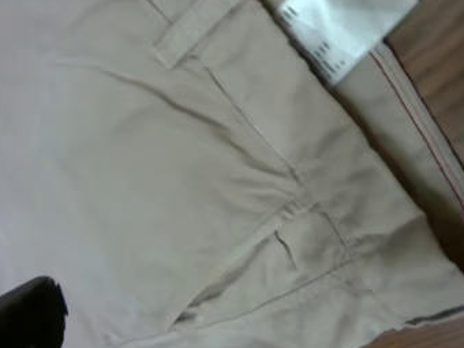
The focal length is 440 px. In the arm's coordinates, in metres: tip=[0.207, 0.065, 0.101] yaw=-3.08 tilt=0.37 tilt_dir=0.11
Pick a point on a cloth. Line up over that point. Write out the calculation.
Cloth: at (100, 139)
Where the gripper would land: (358, 130)
Gap right in the image ≈ -0.150 m
Gap up in the image ≈ -0.038 m
Image right, in the arm's axes = (cos(yaw), sin(yaw)) = (cos(-3.08), sin(-3.08)) = (-0.998, -0.062)
Image up, in the arm's axes = (-sin(yaw), cos(yaw)) = (0.062, -0.998)
Move = gap right × image right + gap up × image up = -0.150 × (-0.998, -0.062) + (-0.038) × (0.062, -0.998) = (0.147, 0.047) m
Target = tip + move = (0.207, 0.065) + (0.147, 0.047) = (0.354, 0.112) m
Length of the move = √(0.147² + 0.047²) = 0.154 m
Lined up before the move (within 0.02 m)? 0.154 ≥ 0.02, so no
